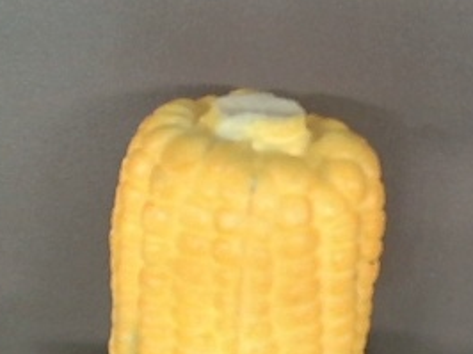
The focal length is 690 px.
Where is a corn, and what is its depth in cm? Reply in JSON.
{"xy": [248, 210], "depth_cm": 11.2}
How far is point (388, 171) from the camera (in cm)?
15.1
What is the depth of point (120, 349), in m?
0.125
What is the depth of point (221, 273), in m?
0.114
